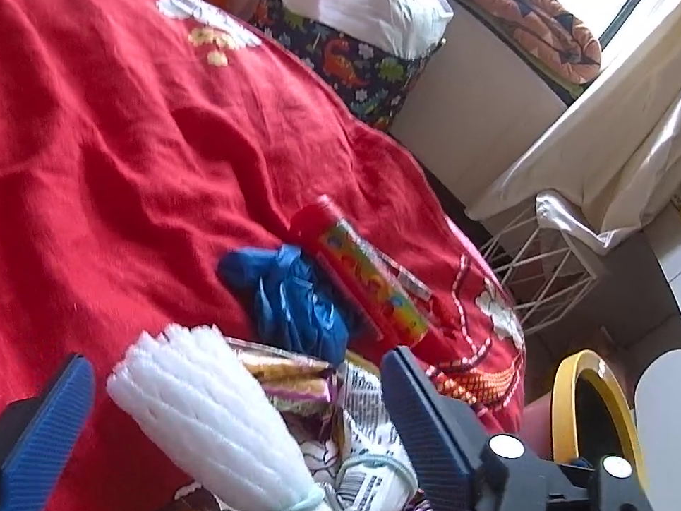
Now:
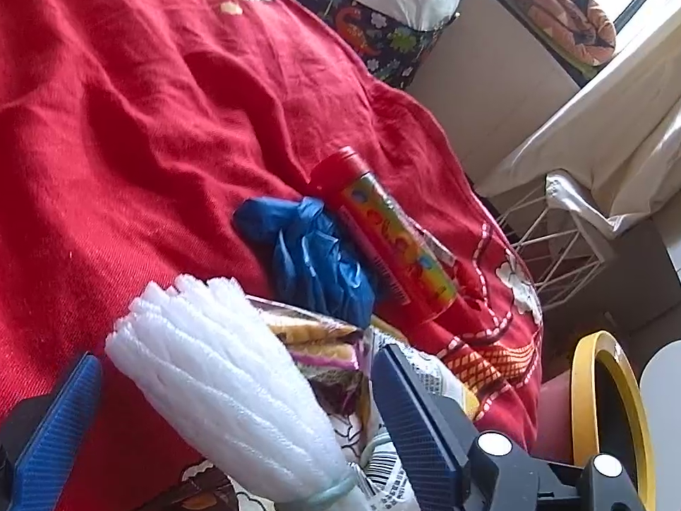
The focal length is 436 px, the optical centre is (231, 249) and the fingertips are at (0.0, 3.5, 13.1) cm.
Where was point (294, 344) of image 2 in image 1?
[270, 381]
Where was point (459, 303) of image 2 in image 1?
[433, 335]
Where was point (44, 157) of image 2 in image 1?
[47, 219]
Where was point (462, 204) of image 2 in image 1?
[440, 238]
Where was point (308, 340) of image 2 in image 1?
[284, 377]
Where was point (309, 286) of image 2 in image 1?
[285, 329]
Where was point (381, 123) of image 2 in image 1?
[361, 164]
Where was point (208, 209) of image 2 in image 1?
[195, 261]
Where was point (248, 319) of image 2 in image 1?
[226, 362]
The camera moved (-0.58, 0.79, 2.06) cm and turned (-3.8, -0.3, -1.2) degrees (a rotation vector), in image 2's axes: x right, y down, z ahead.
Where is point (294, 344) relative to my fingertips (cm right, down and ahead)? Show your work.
Match in image 1: (270, 381)
Lens distortion: small
Without the rotation = (270, 381) rotated by (3.8, 0.3, 1.2) degrees = (269, 351)
Disparity in x = 269 - 294 = -25 px
Pixels from centre = 269 - 231 = 38 px
Depth = (focal length * move right - pixels from centre * move ahead) / disparity = (436 * (-0.58) - 38 * 2.06) / (-25) = (-252.88 - 78.28) / (-25) = -331.16 / (-25) = 13.2 cm
Right of the camera = (x - centre x) * depth / focal length = (294 - 231) * 13.2 / 436 = 1.9 cm
Down from the camera = (y - centre y) * depth / focal length = (344 - 249) * 13.2 / 436 = 2.9 cm
Offset = (right, down, depth) - fingertips = (1.9, 2.9, 13.2) - (0.0, 3.5, 13.1) = (1.9, -0.6, 0.1) cm
Would the fingertips close on that exact spot? yes
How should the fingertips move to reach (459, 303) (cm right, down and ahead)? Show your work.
Match in image 1: (433, 335)
Lens distortion: too large to triangulate
Depth ≈ 22.1 cm
Right of the camera ≈ 12.9 cm
Down from the camera ≈ 3.1 cm
Offset = (right, down, depth) - fingertips = (12.9, 3.1, 22.1) - (0.0, 3.5, 13.1) = (12.9, -0.4, 9.0) cm
Would the fingertips close on that exact spot? no
